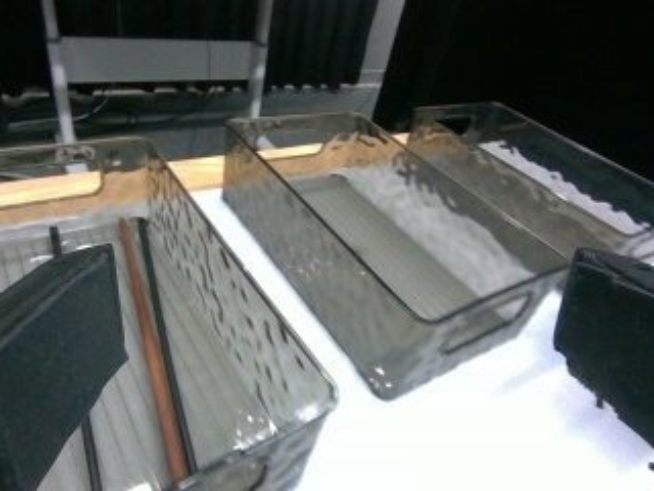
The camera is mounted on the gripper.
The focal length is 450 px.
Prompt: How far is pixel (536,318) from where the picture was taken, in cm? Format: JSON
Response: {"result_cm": 39.0}

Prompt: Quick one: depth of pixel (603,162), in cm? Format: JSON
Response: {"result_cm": 50.8}

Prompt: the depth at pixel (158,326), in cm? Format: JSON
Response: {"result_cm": 28.7}

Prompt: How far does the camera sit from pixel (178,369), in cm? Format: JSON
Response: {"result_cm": 26.8}

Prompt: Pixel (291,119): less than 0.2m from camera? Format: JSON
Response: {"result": false}

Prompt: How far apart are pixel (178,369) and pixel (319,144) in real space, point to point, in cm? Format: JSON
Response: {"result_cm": 28.2}

